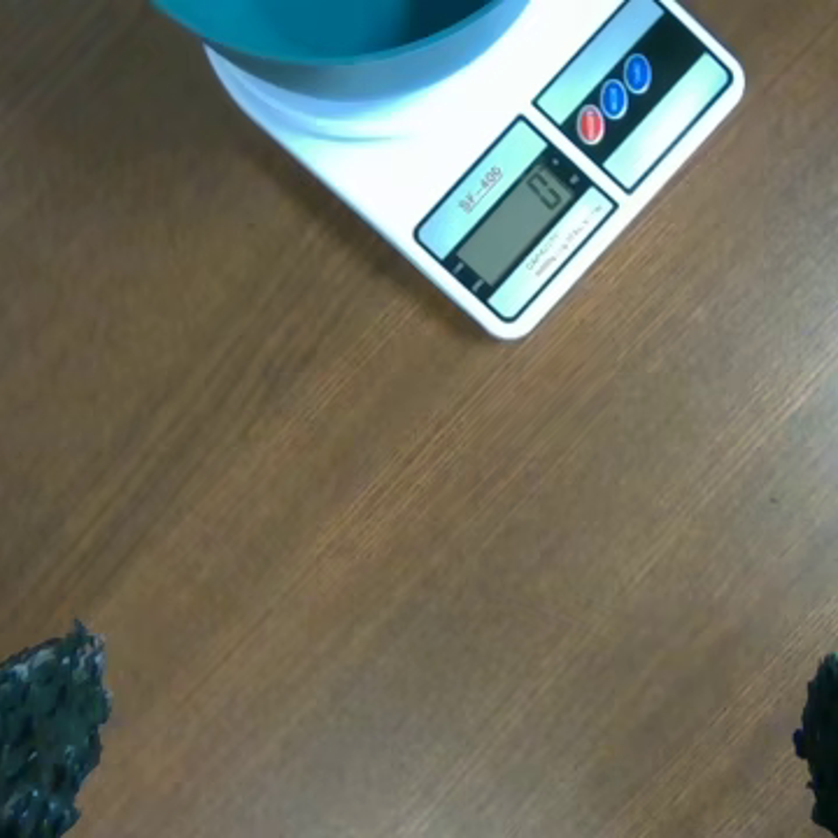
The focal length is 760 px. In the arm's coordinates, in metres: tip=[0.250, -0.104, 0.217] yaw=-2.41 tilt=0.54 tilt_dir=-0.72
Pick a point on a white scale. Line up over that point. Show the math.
White scale: pixel (499, 166)
Going straight down, the gripper lands at: (501, 542)
Gap right in the picture ≈ 0.000 m
Gap up in the picture ≈ 0.154 m
Picture right, in the arm's axes = (cos(yaw), sin(yaw)) = (cos(-2.41), sin(-2.41)) = (-0.744, -0.668)
Picture up, in the arm's axes = (-sin(yaw), cos(yaw)) = (0.668, -0.744)
Move = gap right × picture right + gap up × picture up = 0.000 × (-0.744, -0.668) + 0.154 × (0.668, -0.744) = (0.103, -0.115) m
Target = tip + move = (0.250, -0.104) + (0.103, -0.115) = (0.353, -0.219) m
Length of the move = √(0.103² + (-0.115)²) = 0.154 m
Lined up before the move (within 0.02 m)? 0.154 ≥ 0.02, so no
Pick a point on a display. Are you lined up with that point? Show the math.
Display: pixel (541, 196)
Going straight down, the gripper lands at: (501, 542)
Gap right in the picture ≈ 0.016 m
Gap up in the picture ≈ 0.143 m
Picture right, in the arm's axes = (cos(yaw), sin(yaw)) = (cos(-2.41), sin(-2.41)) = (-0.744, -0.668)
Picture up, in the arm's axes = (-sin(yaw), cos(yaw)) = (0.668, -0.744)
Move = gap right × picture right + gap up × picture up = 0.016 × (-0.744, -0.668) + 0.143 × (0.668, -0.744) = (0.084, -0.117) m
Target = tip + move = (0.250, -0.104) + (0.084, -0.117) = (0.334, -0.221) m
Length of the move = √(0.084² + (-0.117)²) = 0.144 m
Lined up (within 0.02 m)? 0.144 ≥ 0.02, so no
